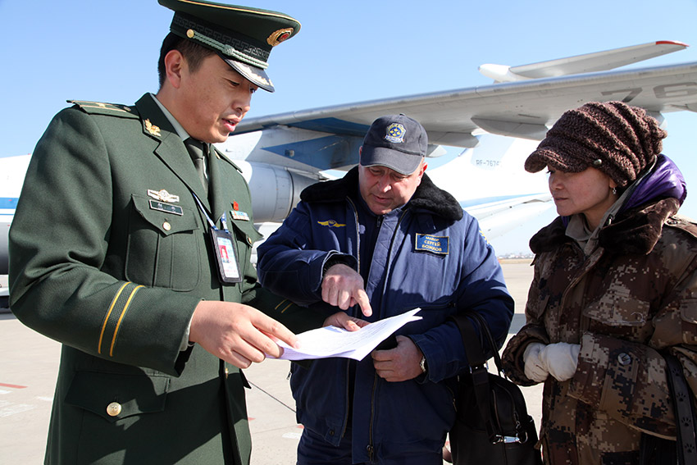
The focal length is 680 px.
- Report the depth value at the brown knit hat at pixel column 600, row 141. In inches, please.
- Around 52.2 inches.
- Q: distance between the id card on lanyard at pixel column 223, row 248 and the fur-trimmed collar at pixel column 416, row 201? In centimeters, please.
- They're about 52.1 centimeters apart.
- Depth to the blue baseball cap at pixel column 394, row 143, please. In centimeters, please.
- It's roughly 155.1 centimeters from the lens.
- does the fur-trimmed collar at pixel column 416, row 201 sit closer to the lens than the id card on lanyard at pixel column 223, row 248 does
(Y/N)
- N
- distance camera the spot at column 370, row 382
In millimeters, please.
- It's roughly 1431 millimeters from the lens.
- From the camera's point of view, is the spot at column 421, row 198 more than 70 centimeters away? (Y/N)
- Y
